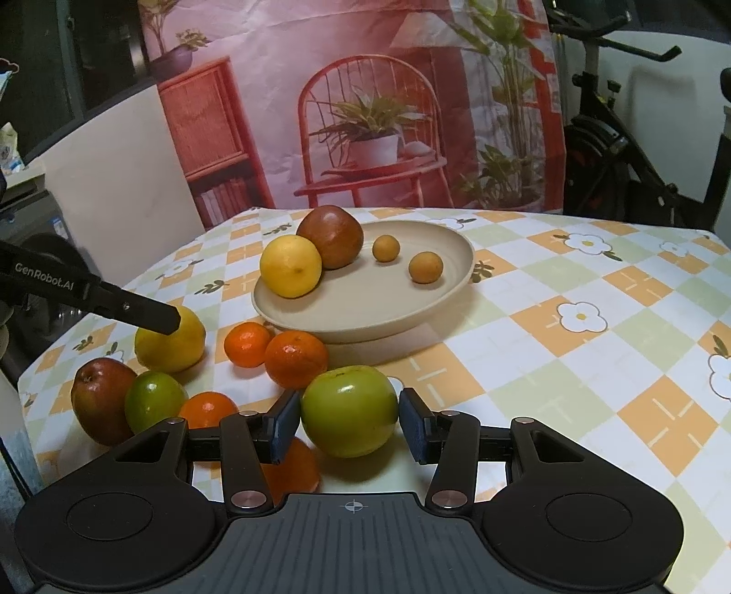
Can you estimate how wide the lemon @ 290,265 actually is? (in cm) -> 5.5
